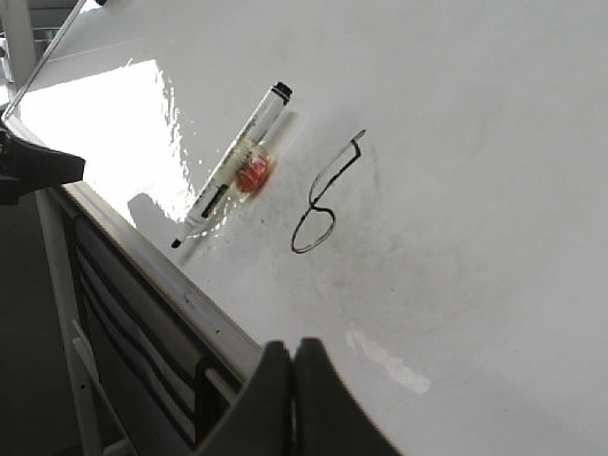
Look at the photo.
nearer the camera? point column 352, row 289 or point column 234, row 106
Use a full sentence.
Between point column 352, row 289 and point column 234, row 106, the lens is nearest to point column 352, row 289.
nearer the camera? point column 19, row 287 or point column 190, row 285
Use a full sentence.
Between point column 19, row 287 and point column 190, row 285, the lens is nearest to point column 190, row 285.
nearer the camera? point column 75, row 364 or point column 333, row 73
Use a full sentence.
Between point column 75, row 364 and point column 333, row 73, the lens is nearest to point column 333, row 73.
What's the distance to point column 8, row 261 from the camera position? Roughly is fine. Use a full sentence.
From the viewpoint of this photo, point column 8, row 261 is 101 centimeters away.
